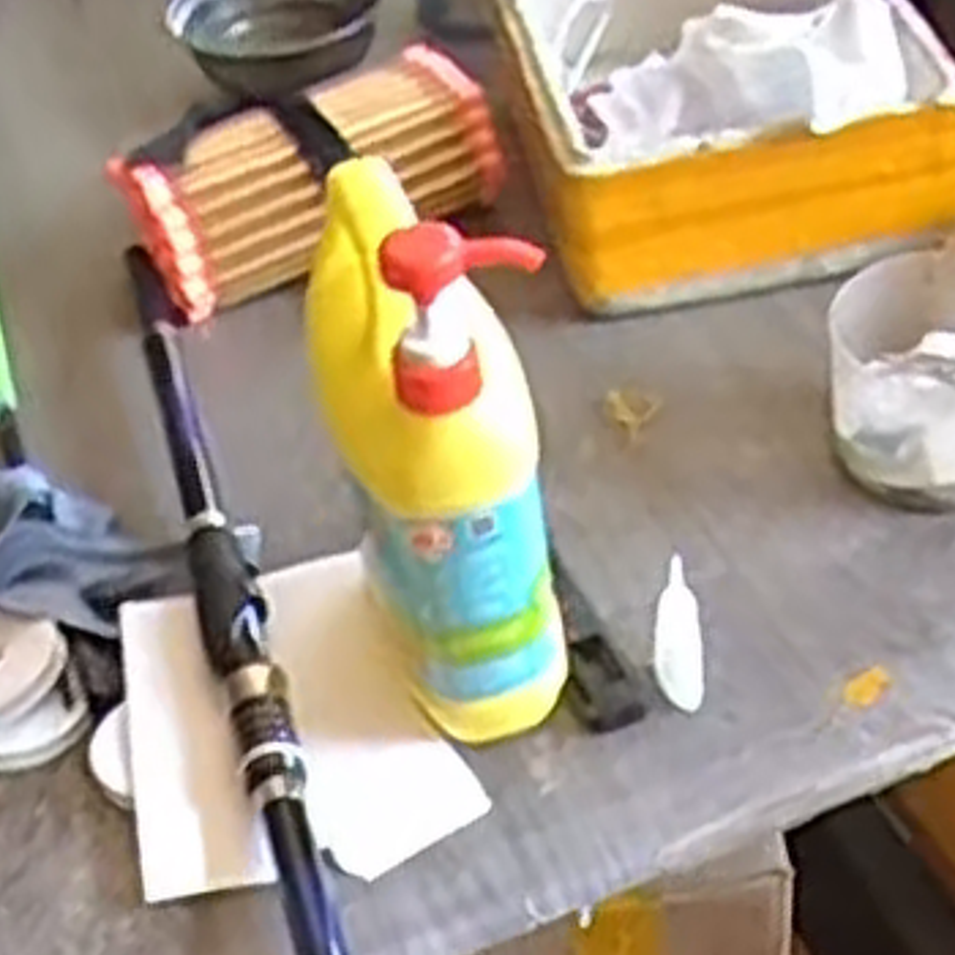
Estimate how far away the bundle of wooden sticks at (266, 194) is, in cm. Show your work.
Endpoints: (140, 243), (488, 100)
Real size ≈ 22.6 cm
Apparent size = √((488 − 140)² + (243 − 100)²) = 376 px
Focal length ≈ 1710 px
Distance from the camera = focal length × real size / apparent size = 1710 × 22.6 / 376 = 102.8 cm
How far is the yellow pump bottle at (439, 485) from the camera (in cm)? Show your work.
Endpoints: (391, 169), (424, 713)
Real size ≈ 22.5 cm
Apparent size = √((424 − 391)² + (713 − 169)²) = 545 px
Distance from the camera = focal length × real size / apparent size = 1710 × 22.5 / 545 = 70.6 cm
